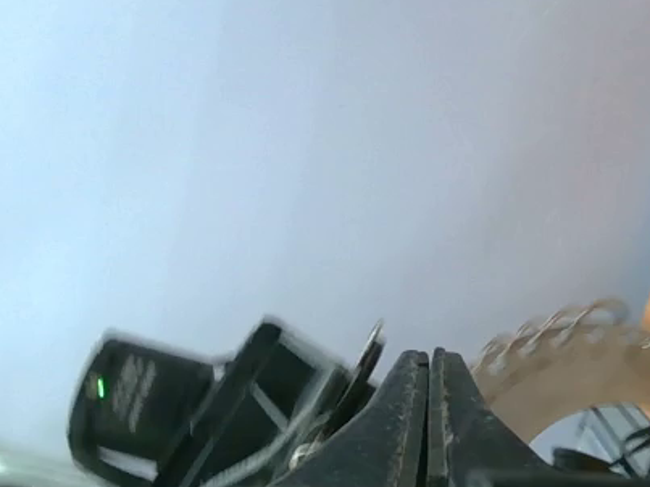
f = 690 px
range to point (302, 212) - 783 mm.
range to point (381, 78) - 753 mm.
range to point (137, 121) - 790 mm.
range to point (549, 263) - 755 mm.
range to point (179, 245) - 804 mm.
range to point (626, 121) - 723 mm.
